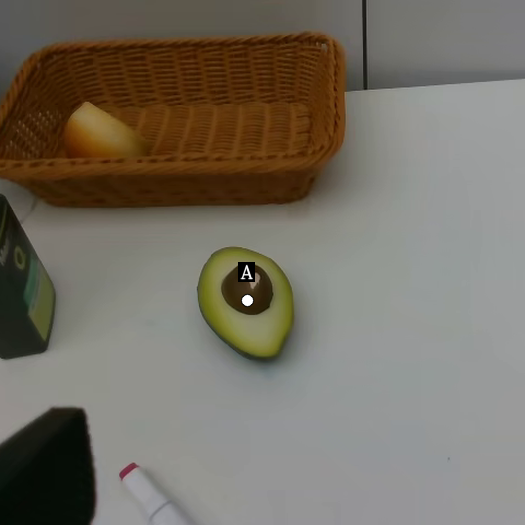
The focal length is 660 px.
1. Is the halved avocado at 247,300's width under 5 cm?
no
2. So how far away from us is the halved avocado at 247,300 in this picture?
about 44.0 cm
